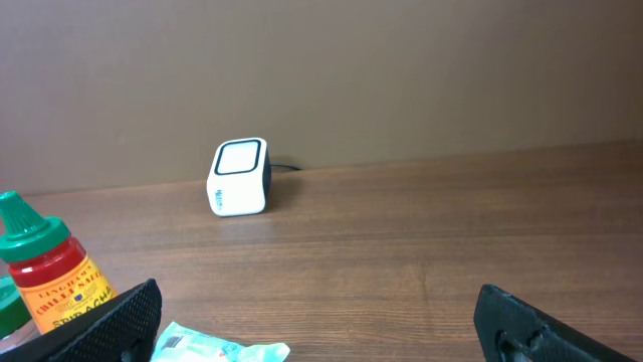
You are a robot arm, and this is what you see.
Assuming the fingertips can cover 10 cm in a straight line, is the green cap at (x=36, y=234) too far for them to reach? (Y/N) Y
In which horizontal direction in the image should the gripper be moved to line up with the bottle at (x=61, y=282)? Left
